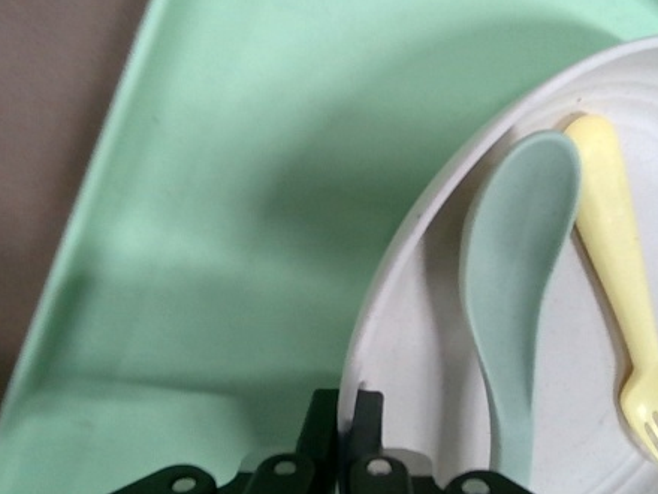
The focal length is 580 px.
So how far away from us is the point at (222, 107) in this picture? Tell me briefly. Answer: The distance between the lens and the point at (222, 107) is 0.155 m.
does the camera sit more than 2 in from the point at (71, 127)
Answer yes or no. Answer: Yes
